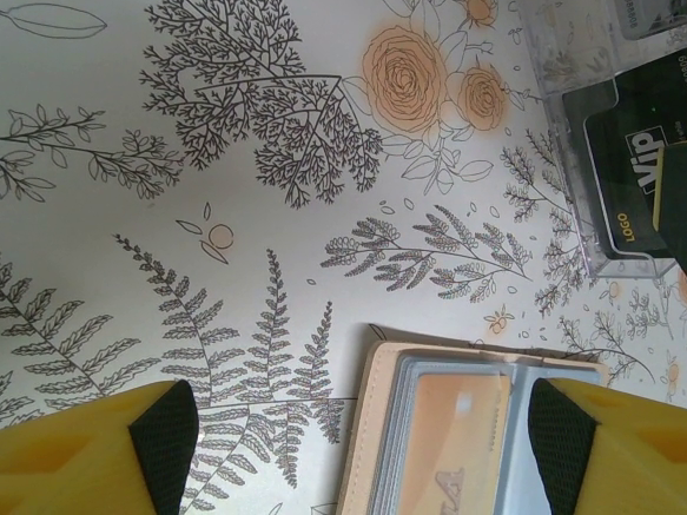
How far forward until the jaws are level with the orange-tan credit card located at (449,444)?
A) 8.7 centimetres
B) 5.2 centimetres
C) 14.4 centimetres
B
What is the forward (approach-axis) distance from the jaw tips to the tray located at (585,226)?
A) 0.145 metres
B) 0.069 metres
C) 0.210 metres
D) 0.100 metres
A
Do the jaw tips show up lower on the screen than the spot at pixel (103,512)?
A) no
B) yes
A
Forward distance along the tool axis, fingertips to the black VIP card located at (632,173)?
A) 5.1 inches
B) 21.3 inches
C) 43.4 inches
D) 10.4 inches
A
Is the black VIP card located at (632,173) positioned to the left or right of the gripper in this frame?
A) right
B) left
A
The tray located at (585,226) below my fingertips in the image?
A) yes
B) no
B
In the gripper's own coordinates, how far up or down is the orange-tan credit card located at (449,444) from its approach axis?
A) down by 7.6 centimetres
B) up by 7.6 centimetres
A
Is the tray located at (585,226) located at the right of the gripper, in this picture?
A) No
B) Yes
B
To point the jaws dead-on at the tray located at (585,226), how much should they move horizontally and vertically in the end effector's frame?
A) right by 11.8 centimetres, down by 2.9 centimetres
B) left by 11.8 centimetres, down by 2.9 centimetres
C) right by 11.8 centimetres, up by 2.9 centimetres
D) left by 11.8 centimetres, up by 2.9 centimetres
A
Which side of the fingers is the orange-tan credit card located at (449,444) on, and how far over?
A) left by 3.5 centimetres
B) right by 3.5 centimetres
B
